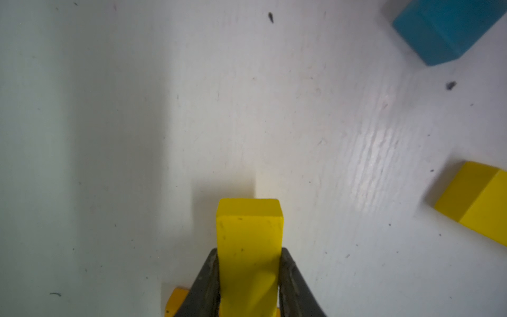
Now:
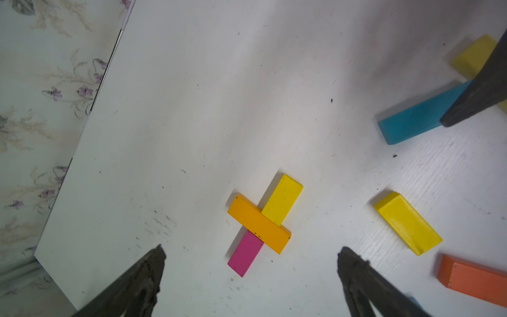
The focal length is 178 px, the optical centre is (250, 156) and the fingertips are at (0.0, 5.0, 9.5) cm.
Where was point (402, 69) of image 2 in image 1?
out of view
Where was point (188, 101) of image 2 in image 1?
out of view
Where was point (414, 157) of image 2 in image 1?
[490, 75]
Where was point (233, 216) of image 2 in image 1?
out of view
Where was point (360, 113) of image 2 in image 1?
[346, 20]
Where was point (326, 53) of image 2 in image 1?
out of view
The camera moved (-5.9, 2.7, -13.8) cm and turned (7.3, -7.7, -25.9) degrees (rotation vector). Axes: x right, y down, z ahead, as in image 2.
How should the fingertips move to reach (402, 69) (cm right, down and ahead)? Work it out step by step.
Match in image 1: out of view, so can't triangulate
Depth ~ 21.0 cm
Right of the camera ~ 18.0 cm
Down from the camera ~ -9.7 cm
From the fingertips = (right, down, depth) - fingertips = (18.0, -9.7, 21.0) - (0.0, 5.0, 9.5) = (18.0, -14.7, 11.5) cm
Between the fingers? no
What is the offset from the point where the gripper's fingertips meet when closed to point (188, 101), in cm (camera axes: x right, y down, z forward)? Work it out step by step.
Match in image 1: out of view, so can't triangulate
Depth ~ 29.3 cm
Right of the camera ~ -10.2 cm
Down from the camera ~ -8.5 cm
From the fingertips = (right, down, depth) - fingertips = (-10.2, -8.5, 29.3) - (0.0, 5.0, 9.5) = (-10.2, -13.5, 19.8) cm
Between the fingers? no
